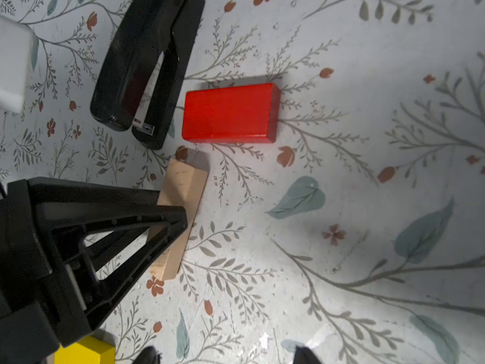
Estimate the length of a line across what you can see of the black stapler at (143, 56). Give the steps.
Real size ≈ 4.9 cm
Edge pixels: (110, 46), (185, 69)
Size in the image = sqrt((185 - 110)^2 + (69 - 46)^2) = 78 px
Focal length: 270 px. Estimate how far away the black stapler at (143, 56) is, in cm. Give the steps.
Distance = focal length * real size / size in the image = 270 * 4.9 / 78 = 17.0 cm
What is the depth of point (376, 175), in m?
0.135
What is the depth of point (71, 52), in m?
0.260
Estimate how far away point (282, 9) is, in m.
0.161
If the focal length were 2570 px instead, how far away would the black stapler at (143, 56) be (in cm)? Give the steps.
Distance = focal length * real size / size in the image = 2570 * 4.9 / 78 = 161.4 cm
